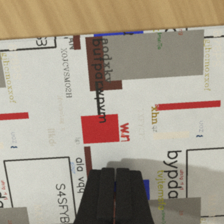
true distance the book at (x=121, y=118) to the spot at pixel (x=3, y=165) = 5.5 cm.
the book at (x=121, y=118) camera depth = 9.9 cm.
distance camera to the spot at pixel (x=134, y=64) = 9.4 cm.
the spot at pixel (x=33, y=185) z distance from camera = 10.7 cm.
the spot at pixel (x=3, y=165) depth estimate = 10.5 cm.
